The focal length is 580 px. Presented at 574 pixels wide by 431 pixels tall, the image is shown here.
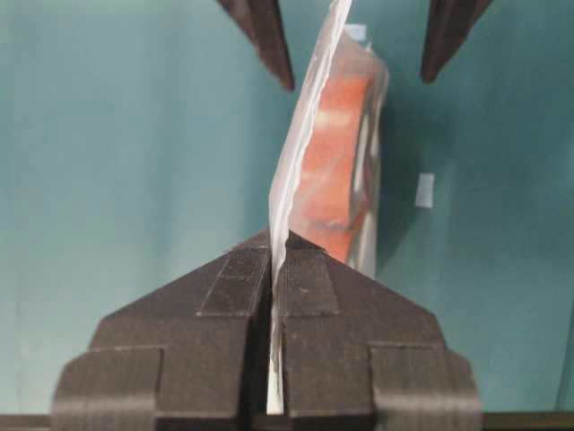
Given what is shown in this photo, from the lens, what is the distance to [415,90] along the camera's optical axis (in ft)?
1.002

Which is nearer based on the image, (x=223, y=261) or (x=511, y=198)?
(x=223, y=261)

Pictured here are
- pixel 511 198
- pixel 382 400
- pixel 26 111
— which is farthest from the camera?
pixel 26 111

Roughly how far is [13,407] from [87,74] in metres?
0.222

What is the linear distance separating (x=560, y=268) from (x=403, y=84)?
0.129 meters

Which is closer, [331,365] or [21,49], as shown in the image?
[331,365]

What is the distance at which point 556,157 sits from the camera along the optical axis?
0.987 feet

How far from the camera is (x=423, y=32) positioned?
29.9cm

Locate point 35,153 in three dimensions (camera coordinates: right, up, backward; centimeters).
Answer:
(-14.8, 4.2, -34.7)

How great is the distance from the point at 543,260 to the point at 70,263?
27.4cm

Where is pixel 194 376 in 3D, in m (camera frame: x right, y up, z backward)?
(-0.012, -0.020, -0.078)

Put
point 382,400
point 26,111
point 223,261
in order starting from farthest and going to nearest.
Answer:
point 26,111, point 223,261, point 382,400

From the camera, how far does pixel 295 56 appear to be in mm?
311

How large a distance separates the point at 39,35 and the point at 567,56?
0.286m

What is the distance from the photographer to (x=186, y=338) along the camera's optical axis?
8.4cm

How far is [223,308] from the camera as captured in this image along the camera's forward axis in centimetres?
9.5

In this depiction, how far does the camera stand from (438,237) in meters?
0.318

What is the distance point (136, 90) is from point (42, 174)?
79 mm

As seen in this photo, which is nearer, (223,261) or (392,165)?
(223,261)

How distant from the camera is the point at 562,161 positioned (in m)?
0.301

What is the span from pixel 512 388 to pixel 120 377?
0.983 feet

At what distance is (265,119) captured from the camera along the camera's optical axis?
12.63 inches

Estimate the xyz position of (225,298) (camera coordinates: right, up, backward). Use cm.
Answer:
(-1.0, -1.3, -10.0)
